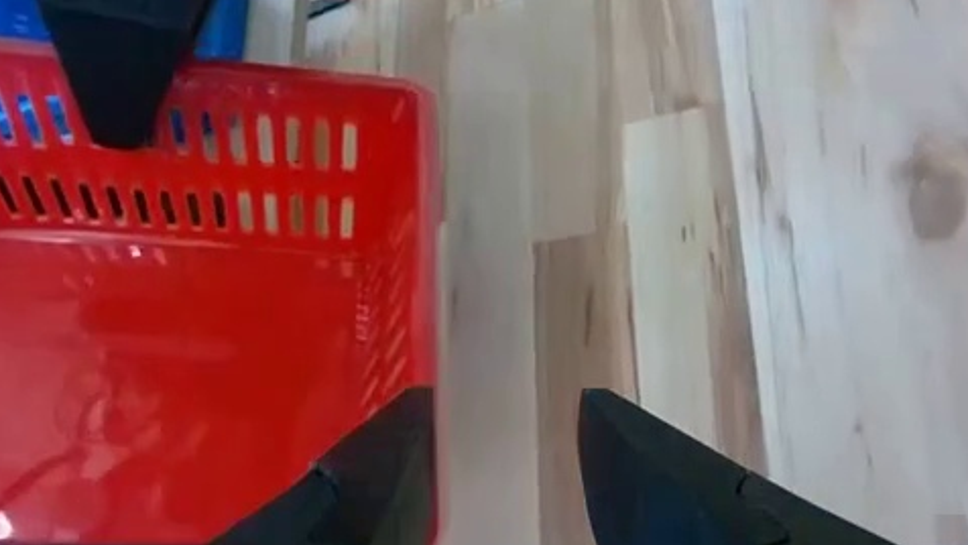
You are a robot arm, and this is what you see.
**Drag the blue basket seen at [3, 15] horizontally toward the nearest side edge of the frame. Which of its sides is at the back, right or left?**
right

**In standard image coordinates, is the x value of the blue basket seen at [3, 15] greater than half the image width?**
no

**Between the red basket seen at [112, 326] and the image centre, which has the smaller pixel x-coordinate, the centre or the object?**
the object

